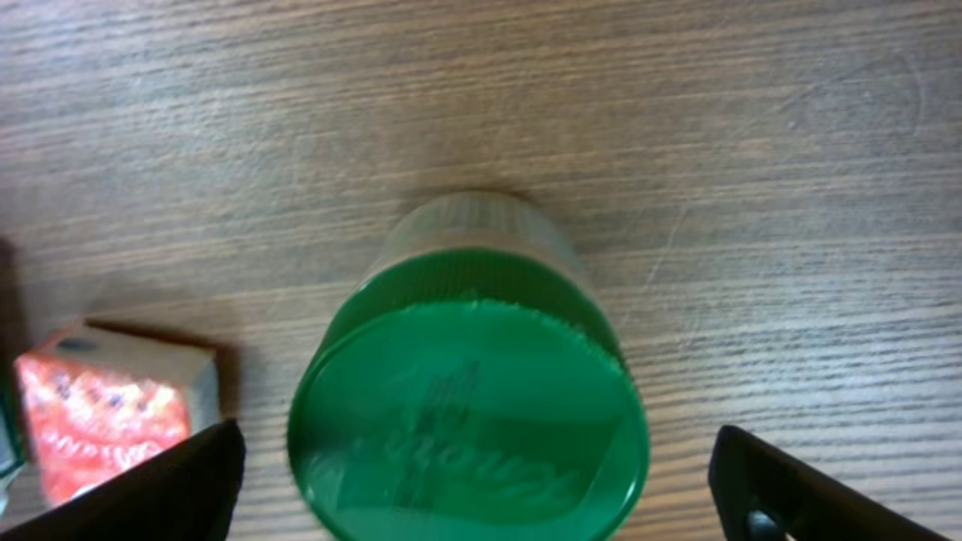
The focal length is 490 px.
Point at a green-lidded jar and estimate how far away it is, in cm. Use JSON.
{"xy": [469, 430], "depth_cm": 8.5}
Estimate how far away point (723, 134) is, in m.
0.146
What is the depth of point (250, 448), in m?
0.193
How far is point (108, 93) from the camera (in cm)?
14.7
